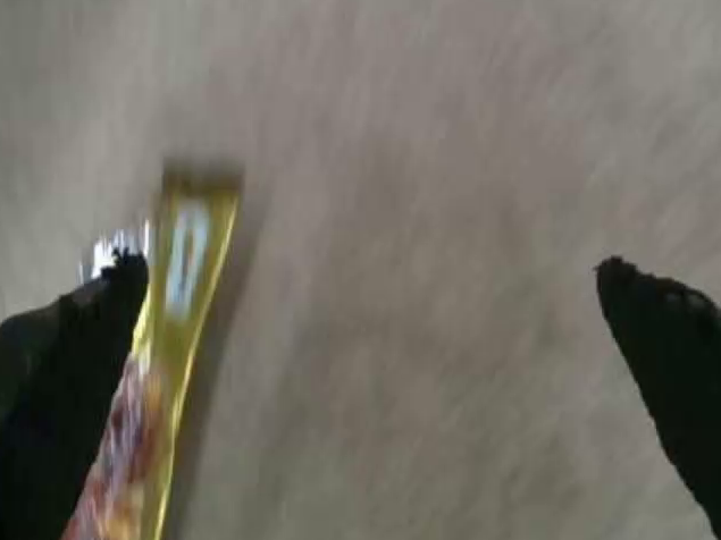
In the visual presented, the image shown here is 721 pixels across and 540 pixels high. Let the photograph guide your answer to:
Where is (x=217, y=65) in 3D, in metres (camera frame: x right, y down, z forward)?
(-0.082, -0.088, 0.311)

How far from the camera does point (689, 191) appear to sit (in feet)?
0.945

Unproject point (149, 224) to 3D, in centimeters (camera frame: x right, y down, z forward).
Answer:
(-11.4, -1.8, 29.0)

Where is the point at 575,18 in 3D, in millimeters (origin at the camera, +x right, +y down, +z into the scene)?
(118, -104, 312)

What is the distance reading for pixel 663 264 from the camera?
0.917 ft

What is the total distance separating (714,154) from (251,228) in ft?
0.789

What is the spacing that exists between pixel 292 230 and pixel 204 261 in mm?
46

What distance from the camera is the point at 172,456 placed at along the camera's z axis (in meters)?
0.250

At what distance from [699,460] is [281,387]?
19.9 cm

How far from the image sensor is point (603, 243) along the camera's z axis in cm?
28.2

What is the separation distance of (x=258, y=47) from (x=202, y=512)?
191 mm

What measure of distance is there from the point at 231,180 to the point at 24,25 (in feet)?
0.506

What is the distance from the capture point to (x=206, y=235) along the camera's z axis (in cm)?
28.1

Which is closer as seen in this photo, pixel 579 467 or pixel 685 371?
pixel 685 371

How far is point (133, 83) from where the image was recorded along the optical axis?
31.0cm

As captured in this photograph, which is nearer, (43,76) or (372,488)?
(372,488)

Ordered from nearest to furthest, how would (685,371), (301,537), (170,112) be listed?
(685,371) < (301,537) < (170,112)

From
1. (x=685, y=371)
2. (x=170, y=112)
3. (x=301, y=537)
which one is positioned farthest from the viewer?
(x=170, y=112)

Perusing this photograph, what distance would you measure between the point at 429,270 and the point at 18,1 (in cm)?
27.6

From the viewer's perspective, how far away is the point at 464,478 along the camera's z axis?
0.259 metres

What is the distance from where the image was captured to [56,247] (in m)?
0.289

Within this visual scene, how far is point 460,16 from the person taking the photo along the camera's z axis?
1.030ft
